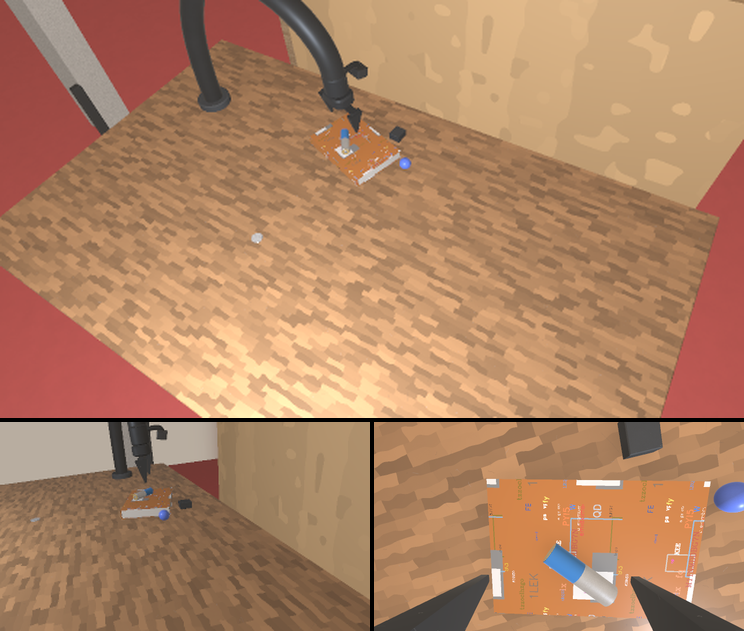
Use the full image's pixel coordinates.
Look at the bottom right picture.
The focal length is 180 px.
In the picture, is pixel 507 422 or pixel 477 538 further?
pixel 477 538

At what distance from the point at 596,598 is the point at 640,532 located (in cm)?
7.2

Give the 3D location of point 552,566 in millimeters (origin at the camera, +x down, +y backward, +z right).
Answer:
(35, -153, -5)

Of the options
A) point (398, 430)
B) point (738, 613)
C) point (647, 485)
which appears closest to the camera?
point (647, 485)

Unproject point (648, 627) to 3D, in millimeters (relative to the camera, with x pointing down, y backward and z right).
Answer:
(118, -208, 105)

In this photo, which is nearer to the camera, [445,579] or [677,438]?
[677,438]

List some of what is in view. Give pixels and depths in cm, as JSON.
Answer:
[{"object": "battery", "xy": [581, 575], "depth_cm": 15.2}, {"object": "ball", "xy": [730, 497], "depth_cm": 15.7}, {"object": "block", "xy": [639, 438], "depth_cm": 15.4}, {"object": "book", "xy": [596, 534], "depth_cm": 16.6}]

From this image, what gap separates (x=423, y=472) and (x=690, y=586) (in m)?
0.294

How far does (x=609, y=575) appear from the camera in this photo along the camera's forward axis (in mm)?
172

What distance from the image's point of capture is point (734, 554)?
189 millimetres

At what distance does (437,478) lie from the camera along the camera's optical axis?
18.6cm

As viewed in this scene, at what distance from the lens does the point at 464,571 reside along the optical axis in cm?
20.4

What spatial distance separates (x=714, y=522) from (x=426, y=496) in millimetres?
306

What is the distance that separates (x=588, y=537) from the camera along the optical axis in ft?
0.546

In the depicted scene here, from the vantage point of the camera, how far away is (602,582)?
0.156 meters

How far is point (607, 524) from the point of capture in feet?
0.537

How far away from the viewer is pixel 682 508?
0.159m

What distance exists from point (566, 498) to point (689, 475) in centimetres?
12.7
